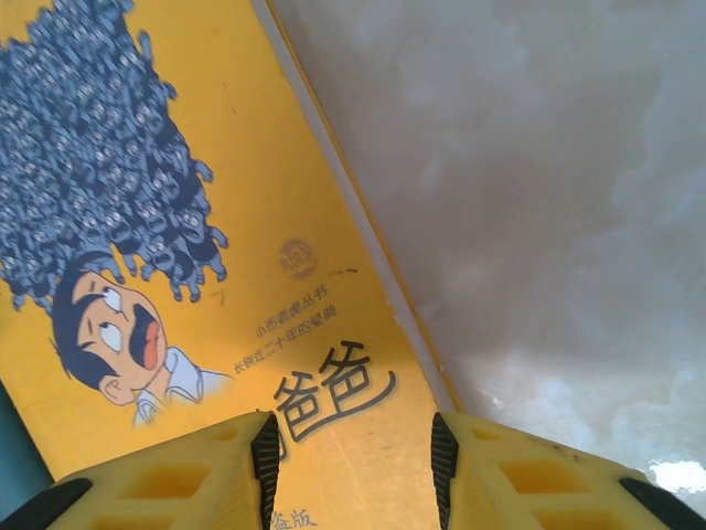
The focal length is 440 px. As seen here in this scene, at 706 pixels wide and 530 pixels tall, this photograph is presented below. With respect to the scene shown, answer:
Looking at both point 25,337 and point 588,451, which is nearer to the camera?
point 588,451

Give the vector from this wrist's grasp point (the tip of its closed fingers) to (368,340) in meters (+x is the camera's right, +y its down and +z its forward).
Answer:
(0.003, -0.019, 0.009)

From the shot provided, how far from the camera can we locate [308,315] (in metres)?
0.106

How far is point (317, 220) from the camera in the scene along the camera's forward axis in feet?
0.330

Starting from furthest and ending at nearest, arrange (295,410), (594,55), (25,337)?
(25,337), (295,410), (594,55)

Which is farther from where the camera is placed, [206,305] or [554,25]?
[206,305]

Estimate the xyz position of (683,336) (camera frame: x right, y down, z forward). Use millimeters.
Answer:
(75, 15, 97)

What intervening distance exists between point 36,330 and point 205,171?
8.4 centimetres

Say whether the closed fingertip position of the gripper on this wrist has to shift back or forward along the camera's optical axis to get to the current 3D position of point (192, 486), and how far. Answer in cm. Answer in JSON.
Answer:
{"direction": "back", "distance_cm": 2.4}

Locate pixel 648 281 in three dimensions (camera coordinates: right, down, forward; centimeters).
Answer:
(6.7, 0.3, 9.7)

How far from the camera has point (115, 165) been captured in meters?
0.116

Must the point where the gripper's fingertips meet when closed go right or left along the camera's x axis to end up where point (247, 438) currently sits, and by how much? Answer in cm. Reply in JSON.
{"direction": "left", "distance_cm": 1.9}

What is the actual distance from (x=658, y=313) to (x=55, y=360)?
0.559 ft

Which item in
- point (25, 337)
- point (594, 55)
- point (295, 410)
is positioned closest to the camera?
point (594, 55)

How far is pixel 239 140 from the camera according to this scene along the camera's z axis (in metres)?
0.103

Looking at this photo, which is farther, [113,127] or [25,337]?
[25,337]

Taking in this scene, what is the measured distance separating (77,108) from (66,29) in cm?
2.0

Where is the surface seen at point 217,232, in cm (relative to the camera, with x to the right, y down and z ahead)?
(-3.4, -0.9, 10.9)

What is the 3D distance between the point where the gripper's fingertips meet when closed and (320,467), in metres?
0.027

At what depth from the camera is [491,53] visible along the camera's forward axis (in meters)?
0.097

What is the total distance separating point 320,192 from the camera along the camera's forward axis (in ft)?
0.326

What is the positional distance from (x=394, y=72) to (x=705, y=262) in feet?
0.268

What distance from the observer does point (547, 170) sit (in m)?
0.099

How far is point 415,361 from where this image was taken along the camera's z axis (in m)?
0.100

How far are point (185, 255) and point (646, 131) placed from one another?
0.112 meters

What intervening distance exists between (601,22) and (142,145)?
0.111 metres

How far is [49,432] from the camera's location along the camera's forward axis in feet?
0.475
